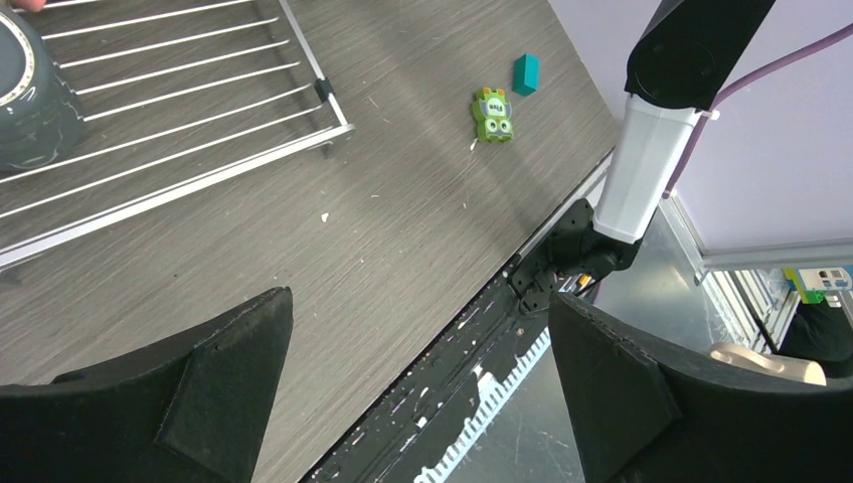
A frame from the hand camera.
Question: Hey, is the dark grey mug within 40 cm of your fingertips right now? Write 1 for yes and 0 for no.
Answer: 1

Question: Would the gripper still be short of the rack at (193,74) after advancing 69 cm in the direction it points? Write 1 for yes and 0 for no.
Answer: 0

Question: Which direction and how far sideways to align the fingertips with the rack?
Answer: 22.7 cm to the left

